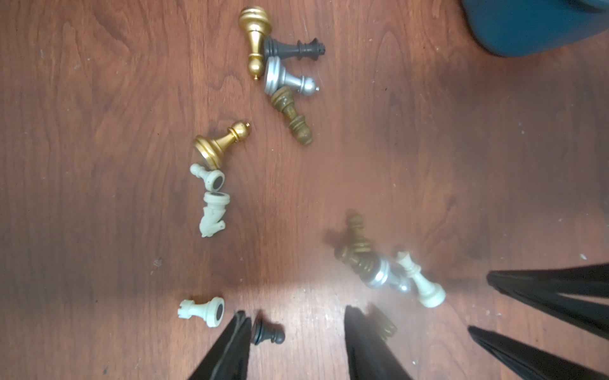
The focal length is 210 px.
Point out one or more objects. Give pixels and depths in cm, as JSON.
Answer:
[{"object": "black pawn", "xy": [267, 333], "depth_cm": 15.4}]

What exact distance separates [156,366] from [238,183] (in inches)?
5.42

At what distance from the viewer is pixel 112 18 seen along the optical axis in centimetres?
16.6

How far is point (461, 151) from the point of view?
0.610 ft

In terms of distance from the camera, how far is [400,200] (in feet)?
0.587

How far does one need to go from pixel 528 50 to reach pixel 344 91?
6.02 inches

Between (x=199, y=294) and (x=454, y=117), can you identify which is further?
(x=454, y=117)

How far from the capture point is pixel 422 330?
0.174 meters

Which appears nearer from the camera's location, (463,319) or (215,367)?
(215,367)

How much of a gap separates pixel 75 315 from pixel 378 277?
0.712 ft

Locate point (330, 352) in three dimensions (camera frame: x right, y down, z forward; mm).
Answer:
(23, 118, 166)

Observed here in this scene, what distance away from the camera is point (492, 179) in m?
0.187

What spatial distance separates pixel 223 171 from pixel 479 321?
0.241m

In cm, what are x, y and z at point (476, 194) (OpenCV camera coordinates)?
(15.2, 0.2, 18.5)

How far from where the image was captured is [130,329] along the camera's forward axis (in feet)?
0.505

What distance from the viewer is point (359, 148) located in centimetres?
17.9

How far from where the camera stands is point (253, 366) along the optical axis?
0.160 m

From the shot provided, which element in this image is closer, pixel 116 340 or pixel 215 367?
pixel 215 367
